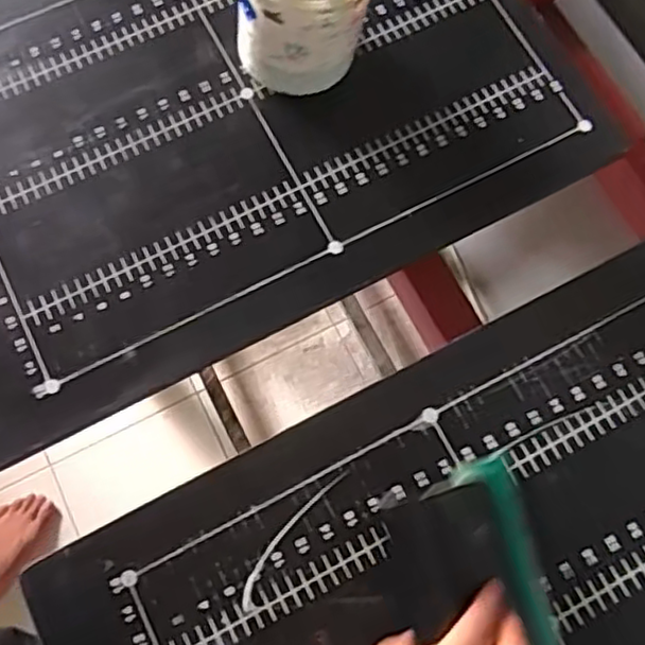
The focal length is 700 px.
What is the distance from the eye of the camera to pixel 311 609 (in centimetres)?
52.0

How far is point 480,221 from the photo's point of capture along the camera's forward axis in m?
0.62

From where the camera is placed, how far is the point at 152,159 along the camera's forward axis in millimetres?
581

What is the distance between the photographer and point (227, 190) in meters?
0.58

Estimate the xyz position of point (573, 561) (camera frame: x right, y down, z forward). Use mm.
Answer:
(177, 170, 554)

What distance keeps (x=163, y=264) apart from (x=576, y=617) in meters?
0.40

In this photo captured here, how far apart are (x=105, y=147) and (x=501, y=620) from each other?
452 mm

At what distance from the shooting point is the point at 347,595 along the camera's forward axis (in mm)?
523

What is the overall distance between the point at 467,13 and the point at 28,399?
1.691ft

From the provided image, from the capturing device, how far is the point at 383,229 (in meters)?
0.59

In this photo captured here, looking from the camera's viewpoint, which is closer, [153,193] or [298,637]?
[298,637]

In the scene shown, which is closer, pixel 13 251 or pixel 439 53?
pixel 13 251

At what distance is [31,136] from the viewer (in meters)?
0.57

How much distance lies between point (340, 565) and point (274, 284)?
21.3 cm

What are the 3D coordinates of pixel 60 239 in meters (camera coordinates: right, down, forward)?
(-0.214, -0.068, 0.550)

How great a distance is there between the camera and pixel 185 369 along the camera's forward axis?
0.55m

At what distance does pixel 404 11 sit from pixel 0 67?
37.3cm

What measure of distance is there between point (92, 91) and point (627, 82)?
0.57 m

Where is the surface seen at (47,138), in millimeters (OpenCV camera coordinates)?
(-237, -158, 569)

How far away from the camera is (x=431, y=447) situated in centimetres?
55.6

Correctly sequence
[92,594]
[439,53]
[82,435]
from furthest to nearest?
[82,435], [439,53], [92,594]

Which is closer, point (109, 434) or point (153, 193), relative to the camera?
point (153, 193)

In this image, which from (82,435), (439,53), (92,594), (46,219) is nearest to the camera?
(92,594)
